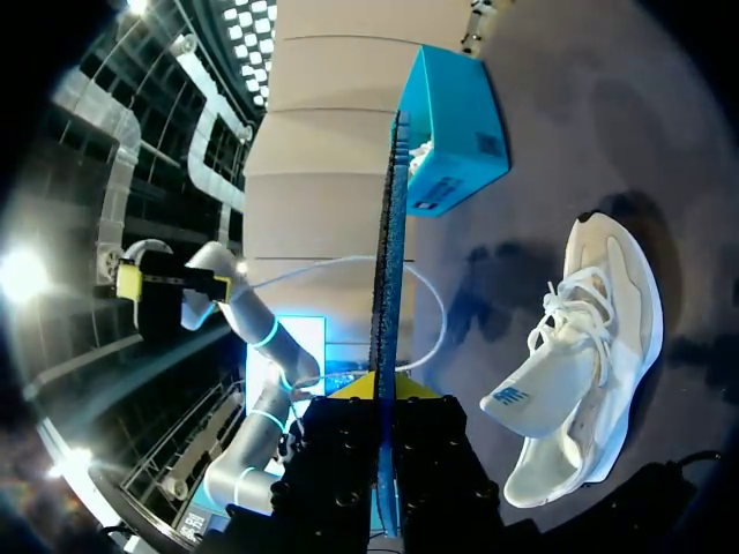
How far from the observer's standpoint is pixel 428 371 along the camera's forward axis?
0.74 metres

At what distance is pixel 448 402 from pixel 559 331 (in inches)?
5.19

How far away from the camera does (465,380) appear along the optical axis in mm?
492

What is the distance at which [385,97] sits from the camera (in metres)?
1.69

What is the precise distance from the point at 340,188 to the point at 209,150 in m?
4.94

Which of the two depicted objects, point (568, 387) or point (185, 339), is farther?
point (185, 339)

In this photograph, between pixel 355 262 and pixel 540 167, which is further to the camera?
pixel 355 262

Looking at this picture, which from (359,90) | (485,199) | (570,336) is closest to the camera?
(570,336)

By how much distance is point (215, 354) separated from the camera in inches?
197.11

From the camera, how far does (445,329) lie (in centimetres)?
62.2

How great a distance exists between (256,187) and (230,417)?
22.467 feet

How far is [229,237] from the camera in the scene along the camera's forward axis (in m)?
5.46

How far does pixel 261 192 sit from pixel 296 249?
54.9cm

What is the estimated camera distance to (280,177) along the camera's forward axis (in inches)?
62.90

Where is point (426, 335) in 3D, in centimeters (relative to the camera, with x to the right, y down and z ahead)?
(13.2, 16.6, 76.9)

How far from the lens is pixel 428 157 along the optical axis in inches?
13.23

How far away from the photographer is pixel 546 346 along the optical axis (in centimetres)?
15.3

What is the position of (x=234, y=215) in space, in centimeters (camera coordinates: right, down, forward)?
(-412.5, -188.6, 554.3)

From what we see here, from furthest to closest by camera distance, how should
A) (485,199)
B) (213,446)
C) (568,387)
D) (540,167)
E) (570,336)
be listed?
(213,446) → (485,199) → (540,167) → (570,336) → (568,387)

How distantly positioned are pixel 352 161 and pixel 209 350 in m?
5.86

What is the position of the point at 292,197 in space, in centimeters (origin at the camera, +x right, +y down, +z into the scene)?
(-70.4, -65.3, 166.5)

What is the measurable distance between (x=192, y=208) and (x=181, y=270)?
5.70 metres

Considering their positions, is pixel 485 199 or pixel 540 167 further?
pixel 485 199
